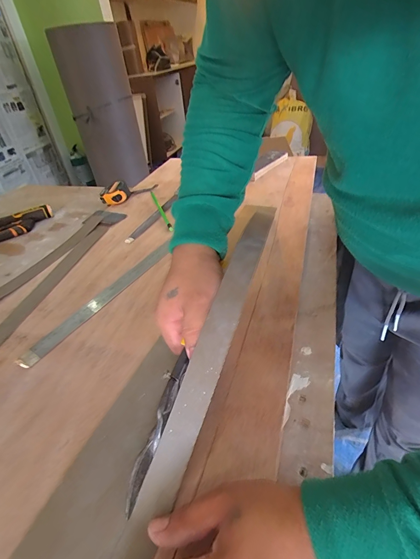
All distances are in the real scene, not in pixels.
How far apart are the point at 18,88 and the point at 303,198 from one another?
2.338m

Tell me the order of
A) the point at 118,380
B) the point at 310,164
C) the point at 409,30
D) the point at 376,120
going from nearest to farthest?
the point at 409,30 → the point at 376,120 → the point at 118,380 → the point at 310,164

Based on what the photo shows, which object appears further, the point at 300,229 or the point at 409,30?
the point at 300,229

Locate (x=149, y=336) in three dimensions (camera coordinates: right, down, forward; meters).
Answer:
(-0.077, 0.072, 0.381)

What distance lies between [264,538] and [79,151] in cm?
291.8

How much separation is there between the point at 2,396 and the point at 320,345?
0.365m

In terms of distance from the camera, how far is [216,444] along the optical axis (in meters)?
0.271

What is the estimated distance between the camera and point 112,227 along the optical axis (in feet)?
2.026

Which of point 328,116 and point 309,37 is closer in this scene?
point 309,37

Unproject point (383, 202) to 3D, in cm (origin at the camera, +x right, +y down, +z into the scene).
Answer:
(15.6, -6.9, 26.9)

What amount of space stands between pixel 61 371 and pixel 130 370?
8.5 cm

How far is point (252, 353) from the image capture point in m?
0.342

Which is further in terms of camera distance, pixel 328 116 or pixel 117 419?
pixel 117 419

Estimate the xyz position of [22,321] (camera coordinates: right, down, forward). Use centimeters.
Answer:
(-26.8, 6.1, 42.7)

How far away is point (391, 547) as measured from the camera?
0.163 meters

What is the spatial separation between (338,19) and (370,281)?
0.422 meters

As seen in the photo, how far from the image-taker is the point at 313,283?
1.452 ft

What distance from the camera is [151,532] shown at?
0.216m

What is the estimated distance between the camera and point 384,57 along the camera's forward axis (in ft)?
0.597

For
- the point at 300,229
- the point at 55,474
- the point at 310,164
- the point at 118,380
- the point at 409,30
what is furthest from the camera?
the point at 310,164

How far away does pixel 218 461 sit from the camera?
0.261m

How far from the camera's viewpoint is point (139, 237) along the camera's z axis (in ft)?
1.898

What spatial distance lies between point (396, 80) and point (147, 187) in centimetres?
68.6
